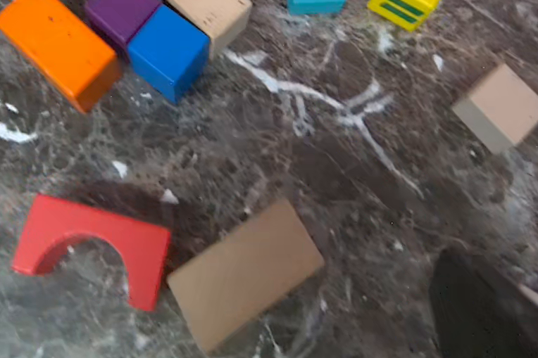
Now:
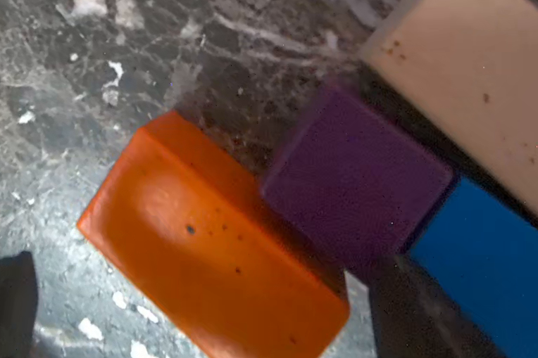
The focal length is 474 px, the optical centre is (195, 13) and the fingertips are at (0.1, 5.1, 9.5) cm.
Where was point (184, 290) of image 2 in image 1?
[42, 43]
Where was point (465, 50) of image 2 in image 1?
out of view
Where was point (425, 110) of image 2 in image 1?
out of view
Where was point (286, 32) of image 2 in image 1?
out of view
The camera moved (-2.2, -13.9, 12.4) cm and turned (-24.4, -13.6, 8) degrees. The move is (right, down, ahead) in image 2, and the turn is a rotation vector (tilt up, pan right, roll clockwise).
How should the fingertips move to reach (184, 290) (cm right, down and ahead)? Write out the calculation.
Same point in image 1: (42, 43)
Lens distortion: small
With the camera's turn undone = (42, 43) rotated by (24.4, 13.6, -8) degrees = (147, -149)
Shift in y = -149 - 290 = -439 px
Pixels from centre = -149 - 13 = -162 px
Depth = (focal length * move down - pixels from centre * move ahead) / shift = (474 * (-13.9) - (-162) * 12.4) / (-439) = (-6588.6 - (-2008.8)) / (-439) = -4579.8 / (-439) = 10.4 cm
Right of the camera ~ -0.2 cm
Down from the camera ~ 5.7 cm
Offset = (right, down, depth) - fingertips = (-0.2, 5.7, 10.4) - (0.1, 5.1, 9.5) = (-0.3, 0.6, 0.9) cm
Between the fingers? maybe
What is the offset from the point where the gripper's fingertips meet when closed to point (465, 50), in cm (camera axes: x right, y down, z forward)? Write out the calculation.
Same point in image 1: out of view, so can't triangulate
Depth by eye ~ 9.8 cm
Right of the camera = (x - centre x) * depth / focal length = (465 - 195) * 9.8 / 474 = 5.6 cm
Down from the camera = (y - centre y) * depth / focal length = (50 - 13) * 9.8 / 474 = 0.8 cm
Offset = (right, down, depth) - fingertips = (5.6, 0.8, 9.8) - (0.1, 5.1, 9.5) = (5.5, -4.3, 0.3) cm
Between the fingers? no
